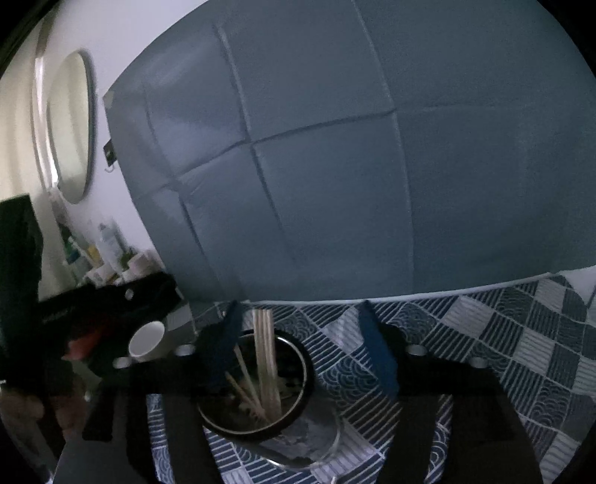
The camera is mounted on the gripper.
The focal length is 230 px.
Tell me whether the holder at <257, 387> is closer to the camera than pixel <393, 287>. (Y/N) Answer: Y
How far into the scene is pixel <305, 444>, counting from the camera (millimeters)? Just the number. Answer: 141
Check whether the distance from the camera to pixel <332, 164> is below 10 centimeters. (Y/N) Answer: N
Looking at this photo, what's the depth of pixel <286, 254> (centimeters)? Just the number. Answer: 40.5
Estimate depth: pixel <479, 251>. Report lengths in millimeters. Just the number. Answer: 291
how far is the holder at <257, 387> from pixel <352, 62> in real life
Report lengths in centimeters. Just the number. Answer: 39.2
